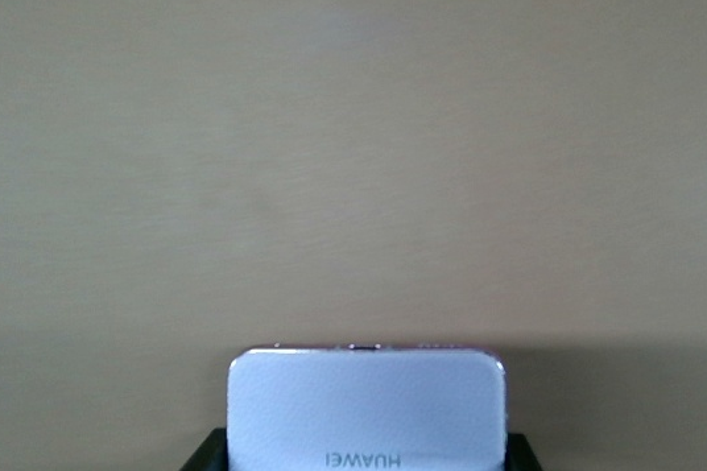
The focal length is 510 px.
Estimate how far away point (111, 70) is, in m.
0.156
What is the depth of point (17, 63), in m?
0.156
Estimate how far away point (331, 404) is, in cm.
13.0
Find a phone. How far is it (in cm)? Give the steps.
Location: (368, 447)
Endpoints: (228, 462), (503, 462)
Span in pixels = 503 - 228 = 275 px
Actual span ≈ 7.0 cm
Depth = focal length · actual span / span in pixels = 510 · 7.0 / 275 = 13.0 cm
